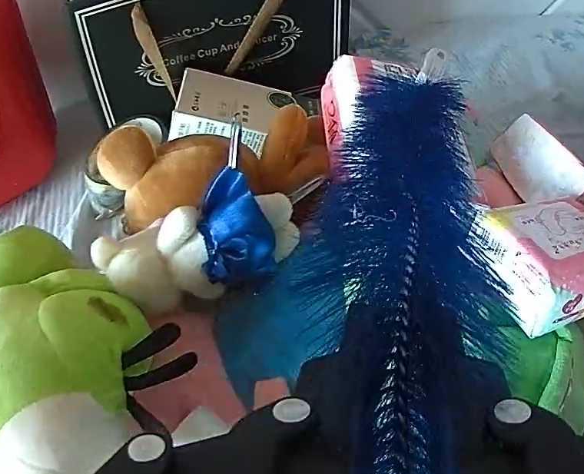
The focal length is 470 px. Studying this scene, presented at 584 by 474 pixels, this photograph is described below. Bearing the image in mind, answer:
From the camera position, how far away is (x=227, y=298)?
11.11 inches

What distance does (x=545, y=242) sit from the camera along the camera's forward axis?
226 mm

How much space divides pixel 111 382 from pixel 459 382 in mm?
171

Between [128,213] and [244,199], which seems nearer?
[244,199]

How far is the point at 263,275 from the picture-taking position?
0.862ft

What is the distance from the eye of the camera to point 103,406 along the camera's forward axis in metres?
0.198

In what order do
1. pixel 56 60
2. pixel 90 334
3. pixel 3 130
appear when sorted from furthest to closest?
pixel 56 60 > pixel 3 130 > pixel 90 334

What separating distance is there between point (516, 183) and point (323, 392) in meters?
0.292

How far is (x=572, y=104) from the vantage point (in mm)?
496

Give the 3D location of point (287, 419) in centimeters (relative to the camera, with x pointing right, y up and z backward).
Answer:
(-0.2, -3.3, -8.2)

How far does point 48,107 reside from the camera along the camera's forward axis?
0.440m

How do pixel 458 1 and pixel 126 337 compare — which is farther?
pixel 458 1

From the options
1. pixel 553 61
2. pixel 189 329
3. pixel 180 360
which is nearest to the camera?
pixel 180 360

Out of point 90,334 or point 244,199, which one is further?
point 244,199

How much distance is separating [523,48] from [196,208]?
0.563 metres

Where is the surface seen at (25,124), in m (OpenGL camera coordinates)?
(-0.267, 0.101, -0.402)

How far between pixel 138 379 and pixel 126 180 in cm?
13.0

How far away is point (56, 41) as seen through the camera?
0.488m

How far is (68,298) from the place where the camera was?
21.9cm

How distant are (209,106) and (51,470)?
1.046 feet

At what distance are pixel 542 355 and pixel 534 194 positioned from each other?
131mm

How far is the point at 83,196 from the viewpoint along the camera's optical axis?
1.488ft

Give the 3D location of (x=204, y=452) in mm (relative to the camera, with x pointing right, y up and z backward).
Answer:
(-18, -40, -82)
